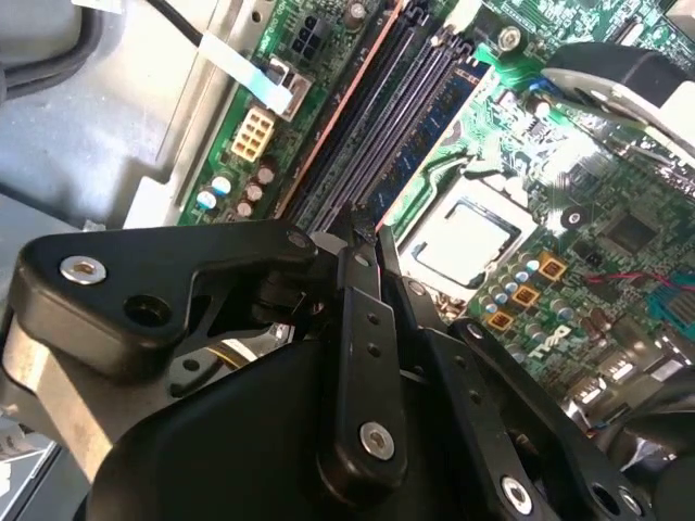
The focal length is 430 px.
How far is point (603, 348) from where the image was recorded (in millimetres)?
240

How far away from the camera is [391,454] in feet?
0.206

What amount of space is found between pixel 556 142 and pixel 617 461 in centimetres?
14.4

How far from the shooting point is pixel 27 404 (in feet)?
0.241

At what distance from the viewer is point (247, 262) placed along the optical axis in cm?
9.4

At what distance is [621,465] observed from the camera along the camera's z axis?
0.619ft

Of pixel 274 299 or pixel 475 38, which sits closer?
pixel 274 299

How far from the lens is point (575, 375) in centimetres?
25.0

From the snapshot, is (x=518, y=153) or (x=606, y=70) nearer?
(x=606, y=70)

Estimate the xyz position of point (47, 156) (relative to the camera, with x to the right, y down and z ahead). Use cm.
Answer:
(-13.8, -4.8, 19.6)

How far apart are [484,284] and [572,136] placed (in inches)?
3.03

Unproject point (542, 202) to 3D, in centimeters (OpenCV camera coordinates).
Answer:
(8.9, -2.6, 19.3)

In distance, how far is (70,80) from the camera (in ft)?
0.591

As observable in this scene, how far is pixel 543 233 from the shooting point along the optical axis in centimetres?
20.1

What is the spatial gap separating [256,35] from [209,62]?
0.081 feet

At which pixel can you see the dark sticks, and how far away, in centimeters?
[396, 121], 16.8 centimeters

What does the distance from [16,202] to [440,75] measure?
19.6 cm

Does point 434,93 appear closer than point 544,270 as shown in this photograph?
Yes
